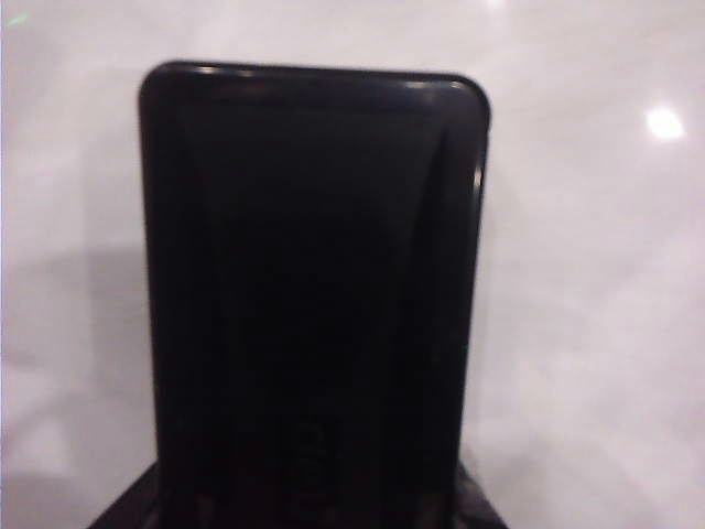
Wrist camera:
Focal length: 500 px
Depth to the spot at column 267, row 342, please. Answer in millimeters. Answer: Somewhere near 79 millimeters.
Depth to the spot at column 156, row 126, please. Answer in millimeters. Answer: Somewhere near 70 millimeters.
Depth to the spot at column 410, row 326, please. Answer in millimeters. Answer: Somewhere near 80 millimeters.
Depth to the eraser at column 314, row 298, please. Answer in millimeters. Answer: Somewhere near 78 millimeters.
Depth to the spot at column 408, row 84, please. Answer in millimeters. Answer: Somewhere near 71 millimeters.
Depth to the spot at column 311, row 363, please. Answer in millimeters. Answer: Somewhere near 80 millimeters.
